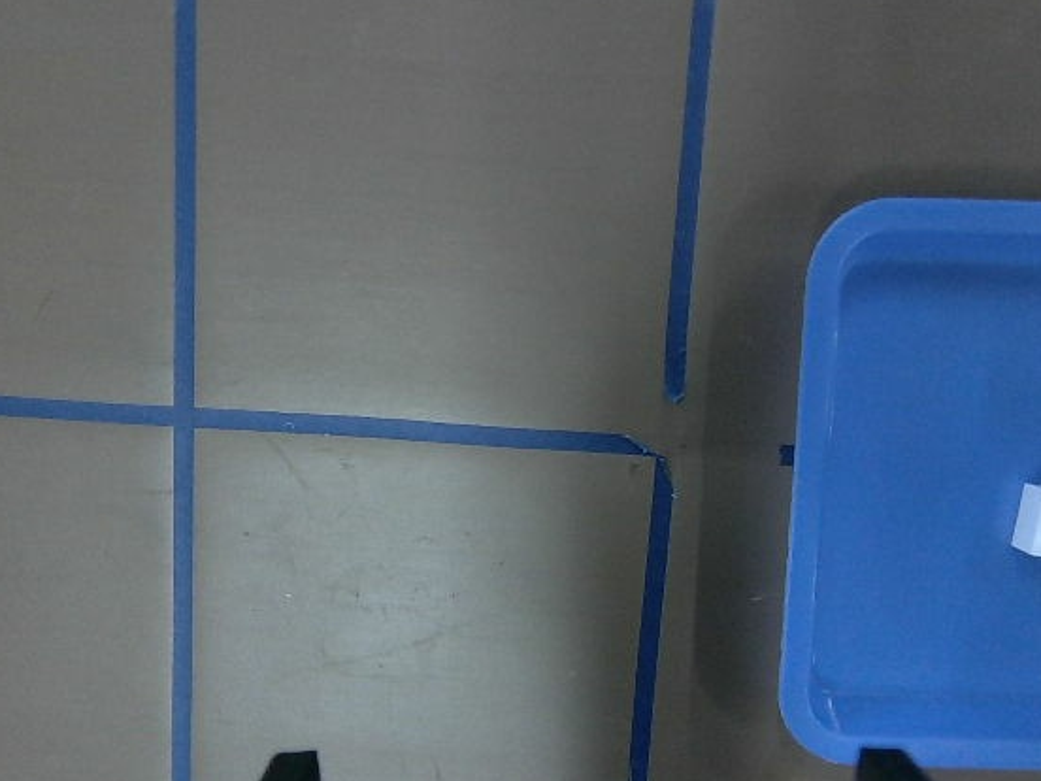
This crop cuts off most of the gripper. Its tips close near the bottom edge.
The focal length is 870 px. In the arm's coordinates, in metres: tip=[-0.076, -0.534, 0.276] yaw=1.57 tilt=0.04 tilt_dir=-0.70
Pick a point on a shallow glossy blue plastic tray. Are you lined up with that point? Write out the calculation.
Shallow glossy blue plastic tray: at (962, 355)
Spot straight below the gripper: (562, 486)
Error right in the picture ≈ 0.194 m
Error up in the picture ≈ 0.064 m
Picture right, in the arm's axes = (cos(yaw), sin(yaw)) = (cos(1.57), sin(1.57)) = (0.001, 1.000)
Picture up, in the arm's axes = (-sin(yaw), cos(yaw)) = (-1.000, 0.001)
Move = error right × picture right + error up × picture up = 0.194 × (0.001, 1.000) + 0.064 × (-1.000, 0.001) = (-0.064, 0.194) m
Target = tip + move = (-0.076, -0.534) + (-0.064, 0.194) = (-0.140, -0.340) m
Distance to move = √((-0.064)² + 0.194²) = 0.204 m
Lined up (within 0.02 m)? 0.204 ≥ 0.02, so no
